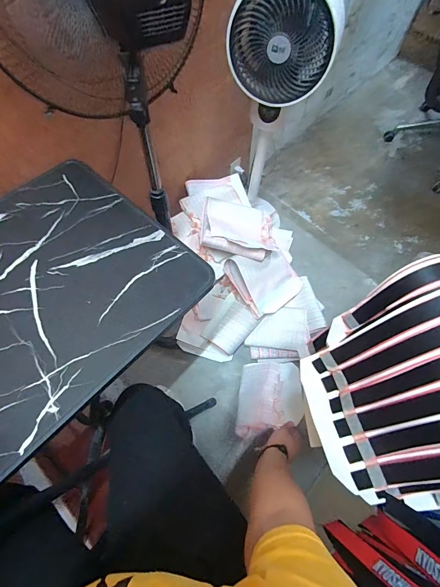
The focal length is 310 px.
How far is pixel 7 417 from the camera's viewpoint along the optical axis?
0.394 m

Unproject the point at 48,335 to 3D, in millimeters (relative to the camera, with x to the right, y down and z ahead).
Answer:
(-243, 59, 443)

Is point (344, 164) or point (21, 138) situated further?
point (344, 164)

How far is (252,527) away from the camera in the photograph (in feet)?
1.288

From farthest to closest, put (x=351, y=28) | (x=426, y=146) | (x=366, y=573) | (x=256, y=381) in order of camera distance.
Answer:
(x=426, y=146) > (x=351, y=28) > (x=256, y=381) > (x=366, y=573)

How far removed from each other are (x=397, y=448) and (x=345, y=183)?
129.4 cm

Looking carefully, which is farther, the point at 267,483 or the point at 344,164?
the point at 344,164

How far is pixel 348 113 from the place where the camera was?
164.8 cm

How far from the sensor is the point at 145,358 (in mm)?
1028

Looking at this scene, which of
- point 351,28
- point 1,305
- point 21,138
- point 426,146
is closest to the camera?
point 1,305

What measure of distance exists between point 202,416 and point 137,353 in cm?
67.6

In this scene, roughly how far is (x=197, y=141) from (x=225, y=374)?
0.785 m

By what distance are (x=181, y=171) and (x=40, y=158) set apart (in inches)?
18.80

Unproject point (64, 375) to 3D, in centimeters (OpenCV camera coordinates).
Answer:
(-20.9, 11.0, 42.1)

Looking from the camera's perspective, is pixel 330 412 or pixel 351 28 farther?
pixel 351 28

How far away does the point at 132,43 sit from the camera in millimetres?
466

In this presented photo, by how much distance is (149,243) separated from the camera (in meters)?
0.518

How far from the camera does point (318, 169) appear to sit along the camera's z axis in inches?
58.89

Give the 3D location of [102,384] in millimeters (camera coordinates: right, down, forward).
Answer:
(-158, 123, 423)

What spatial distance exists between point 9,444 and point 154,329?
0.221m

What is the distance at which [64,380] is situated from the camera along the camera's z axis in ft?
1.370

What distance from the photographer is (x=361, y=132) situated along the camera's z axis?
5.358 ft

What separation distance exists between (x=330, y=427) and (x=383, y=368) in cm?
12.3
